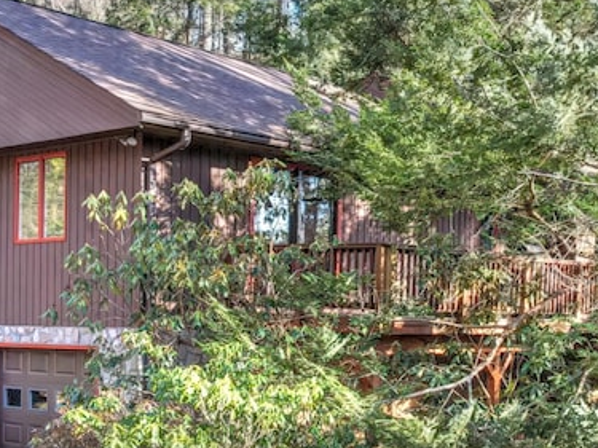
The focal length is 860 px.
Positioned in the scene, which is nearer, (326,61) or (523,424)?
(523,424)

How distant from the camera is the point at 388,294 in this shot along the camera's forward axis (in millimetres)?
9838

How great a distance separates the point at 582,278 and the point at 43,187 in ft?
24.2

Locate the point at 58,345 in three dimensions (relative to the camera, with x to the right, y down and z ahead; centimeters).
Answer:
(-329, 166, 1167)

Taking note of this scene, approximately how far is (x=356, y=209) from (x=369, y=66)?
2650 millimetres

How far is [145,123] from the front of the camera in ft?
33.5

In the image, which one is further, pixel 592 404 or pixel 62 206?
pixel 62 206

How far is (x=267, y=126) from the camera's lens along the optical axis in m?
12.2

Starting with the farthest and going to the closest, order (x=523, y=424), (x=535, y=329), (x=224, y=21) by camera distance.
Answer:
(x=224, y=21)
(x=535, y=329)
(x=523, y=424)

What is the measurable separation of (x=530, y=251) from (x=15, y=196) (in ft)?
24.2

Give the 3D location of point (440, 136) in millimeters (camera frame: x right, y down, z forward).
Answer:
(1228, -758, 7441)

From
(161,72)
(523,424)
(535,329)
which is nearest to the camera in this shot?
(523,424)

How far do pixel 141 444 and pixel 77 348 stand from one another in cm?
509

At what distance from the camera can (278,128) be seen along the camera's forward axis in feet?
40.9

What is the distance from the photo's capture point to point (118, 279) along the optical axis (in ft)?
34.6

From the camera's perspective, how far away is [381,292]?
9.93 meters

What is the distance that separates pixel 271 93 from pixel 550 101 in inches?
360

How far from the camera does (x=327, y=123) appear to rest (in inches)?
383

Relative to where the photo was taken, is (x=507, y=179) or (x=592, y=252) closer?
(x=507, y=179)

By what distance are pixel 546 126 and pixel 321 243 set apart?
3992mm

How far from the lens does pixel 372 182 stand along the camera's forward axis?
8211 millimetres

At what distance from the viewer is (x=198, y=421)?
712cm

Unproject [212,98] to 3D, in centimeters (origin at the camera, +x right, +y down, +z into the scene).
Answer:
(-127, -185, 1268)
